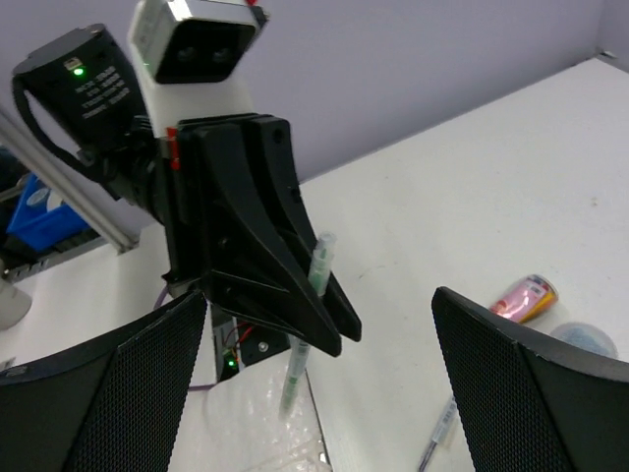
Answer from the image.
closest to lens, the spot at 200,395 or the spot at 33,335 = The spot at 200,395
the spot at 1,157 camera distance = 120.0 cm
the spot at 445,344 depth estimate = 13.6 cm
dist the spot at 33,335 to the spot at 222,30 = 77.4 cm
